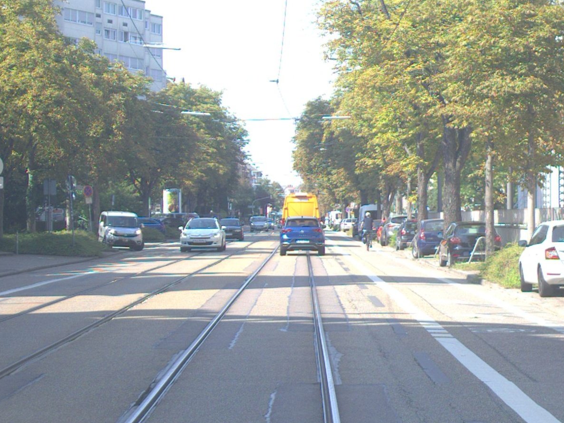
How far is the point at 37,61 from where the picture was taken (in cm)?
6328

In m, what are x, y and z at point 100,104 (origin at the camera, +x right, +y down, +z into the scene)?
(-7.25, -4.25, 65.47)

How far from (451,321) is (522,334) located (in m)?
2.43

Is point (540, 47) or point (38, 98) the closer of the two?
point (540, 47)

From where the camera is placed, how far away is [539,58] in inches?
1450

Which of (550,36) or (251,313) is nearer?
(251,313)

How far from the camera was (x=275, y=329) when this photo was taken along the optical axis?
20989mm

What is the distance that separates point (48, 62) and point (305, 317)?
135ft

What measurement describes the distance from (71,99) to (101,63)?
1940 millimetres

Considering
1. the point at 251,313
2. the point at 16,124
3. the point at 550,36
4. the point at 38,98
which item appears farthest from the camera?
the point at 16,124

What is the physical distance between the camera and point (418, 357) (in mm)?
17059

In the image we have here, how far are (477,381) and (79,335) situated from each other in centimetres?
703

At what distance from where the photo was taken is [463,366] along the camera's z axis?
16.2 m

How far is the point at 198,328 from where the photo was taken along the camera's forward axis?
69.1 feet

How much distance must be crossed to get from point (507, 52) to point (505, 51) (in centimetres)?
22

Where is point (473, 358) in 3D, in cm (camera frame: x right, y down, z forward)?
(202, 154, 1709)

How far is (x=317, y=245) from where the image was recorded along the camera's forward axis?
208 ft

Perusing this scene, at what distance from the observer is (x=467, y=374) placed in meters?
15.3

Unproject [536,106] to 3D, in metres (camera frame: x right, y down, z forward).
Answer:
(6.79, -2.78, 43.14)

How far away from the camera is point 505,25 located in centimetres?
3741

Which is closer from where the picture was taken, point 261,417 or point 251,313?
point 261,417

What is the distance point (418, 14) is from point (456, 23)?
29.2 feet

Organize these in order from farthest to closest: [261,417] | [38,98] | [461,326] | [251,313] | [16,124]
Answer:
[16,124] → [38,98] → [251,313] → [461,326] → [261,417]
